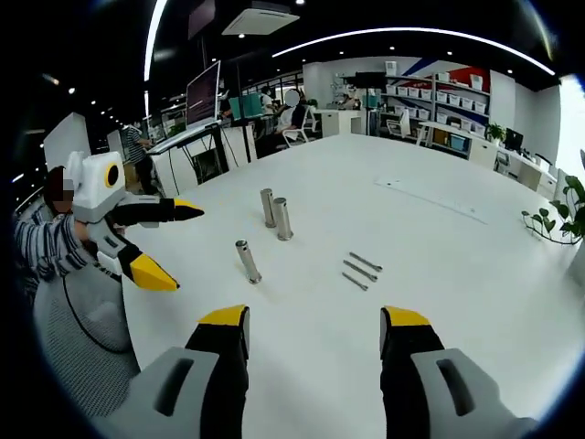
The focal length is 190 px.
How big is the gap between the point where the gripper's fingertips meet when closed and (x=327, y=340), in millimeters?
71

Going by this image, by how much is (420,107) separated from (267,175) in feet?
16.611

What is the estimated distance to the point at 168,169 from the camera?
158.0cm

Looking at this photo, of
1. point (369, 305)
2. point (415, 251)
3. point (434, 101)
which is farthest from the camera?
point (434, 101)

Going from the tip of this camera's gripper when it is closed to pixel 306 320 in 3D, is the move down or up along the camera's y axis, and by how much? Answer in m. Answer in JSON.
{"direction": "down", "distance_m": 0.041}

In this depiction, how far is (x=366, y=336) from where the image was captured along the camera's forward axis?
0.540 ft

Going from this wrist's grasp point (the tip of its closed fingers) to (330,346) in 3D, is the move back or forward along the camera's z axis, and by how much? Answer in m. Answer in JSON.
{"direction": "forward", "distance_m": 0.035}

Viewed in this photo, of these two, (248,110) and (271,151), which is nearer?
(248,110)

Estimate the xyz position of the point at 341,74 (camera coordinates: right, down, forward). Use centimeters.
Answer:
(107.7, -432.3, 431.4)

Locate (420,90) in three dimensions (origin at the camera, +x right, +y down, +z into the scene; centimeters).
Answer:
(286.0, -327.7, 324.3)

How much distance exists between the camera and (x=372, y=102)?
3172mm

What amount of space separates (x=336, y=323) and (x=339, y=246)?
0.398 ft

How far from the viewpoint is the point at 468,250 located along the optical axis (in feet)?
0.767

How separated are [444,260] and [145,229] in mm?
619

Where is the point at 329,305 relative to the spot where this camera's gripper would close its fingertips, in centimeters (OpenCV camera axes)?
(2.4, 2.8, 7.6)

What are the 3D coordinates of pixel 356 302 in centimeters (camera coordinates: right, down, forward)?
(5.8, 8.8, 20.0)

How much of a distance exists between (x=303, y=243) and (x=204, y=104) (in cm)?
68.8

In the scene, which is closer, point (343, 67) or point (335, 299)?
point (335, 299)

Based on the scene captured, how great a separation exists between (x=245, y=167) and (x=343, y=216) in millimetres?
431

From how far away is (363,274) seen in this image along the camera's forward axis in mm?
231

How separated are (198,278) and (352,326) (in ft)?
0.700

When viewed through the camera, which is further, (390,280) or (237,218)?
(237,218)

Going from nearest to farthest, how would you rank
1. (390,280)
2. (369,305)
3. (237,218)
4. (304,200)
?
1. (369,305)
2. (390,280)
3. (237,218)
4. (304,200)

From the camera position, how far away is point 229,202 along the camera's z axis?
0.423 metres

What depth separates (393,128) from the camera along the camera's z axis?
142.72 inches

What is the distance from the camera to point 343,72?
167.61 inches

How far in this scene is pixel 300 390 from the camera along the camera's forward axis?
125mm
